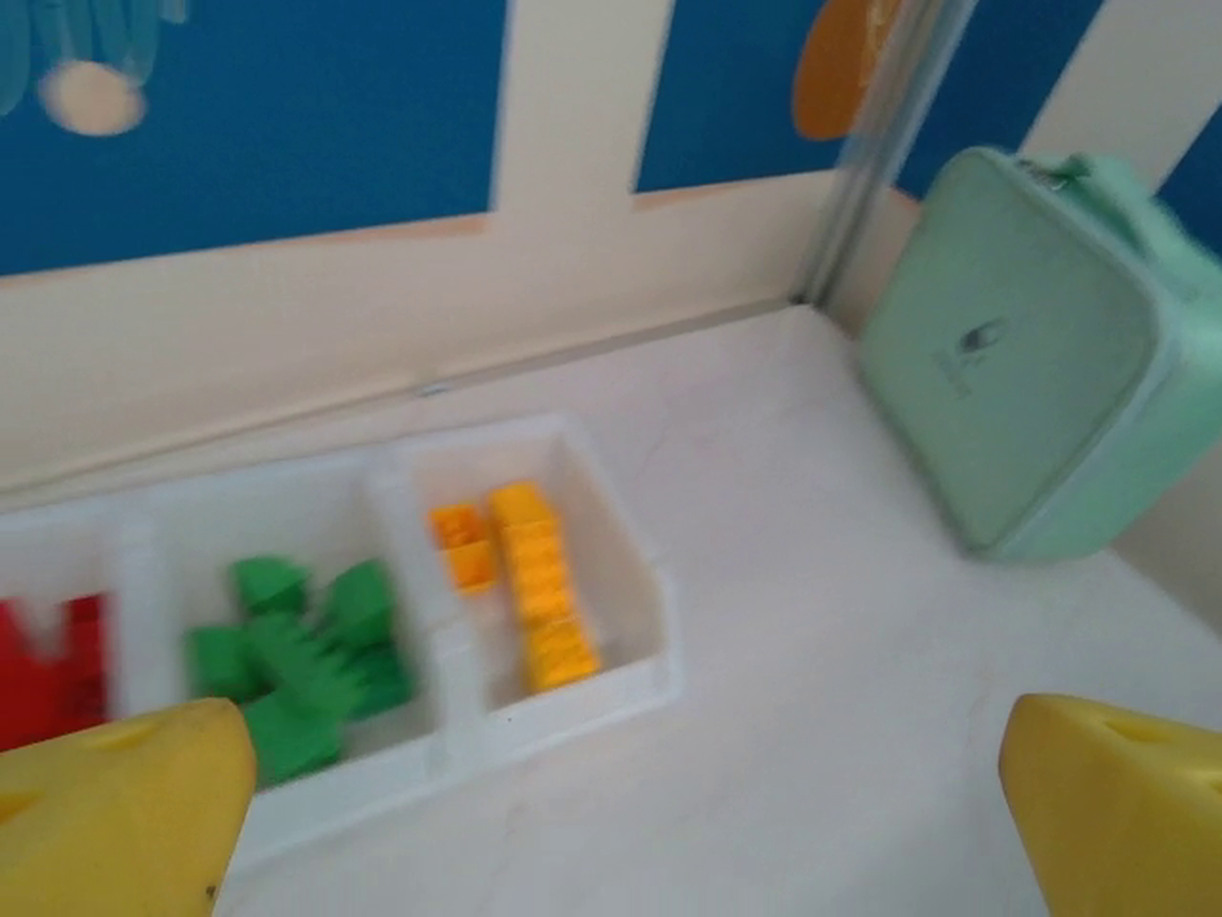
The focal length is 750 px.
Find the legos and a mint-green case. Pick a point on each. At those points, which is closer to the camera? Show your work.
Legos: pixel (306, 660), depth: about 37.0 cm
Mint-green case: pixel (1022, 354), depth: about 50.8 cm
Depths: 37.0 < 50.8
Answer: legos
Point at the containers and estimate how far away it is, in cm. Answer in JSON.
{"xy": [573, 711], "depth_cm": 37.1}
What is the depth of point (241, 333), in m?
0.496
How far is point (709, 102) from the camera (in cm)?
59.5
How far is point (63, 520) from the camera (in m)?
0.352
